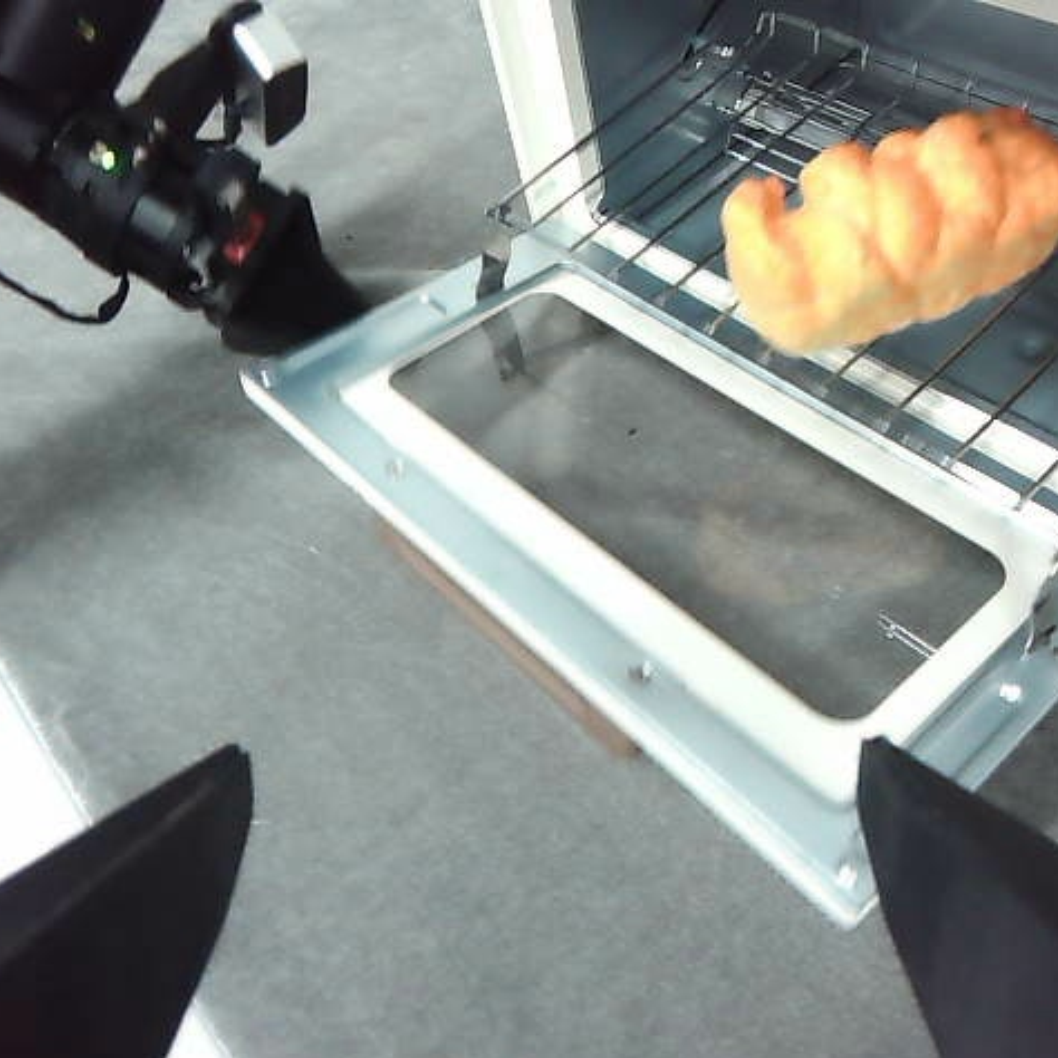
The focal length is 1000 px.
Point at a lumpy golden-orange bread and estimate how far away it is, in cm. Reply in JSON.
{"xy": [916, 224], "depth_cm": 29.5}
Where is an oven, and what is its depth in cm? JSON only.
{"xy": [782, 559], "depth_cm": 37.9}
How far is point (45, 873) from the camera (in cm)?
8.9
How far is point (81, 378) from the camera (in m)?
0.510
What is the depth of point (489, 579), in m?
0.329
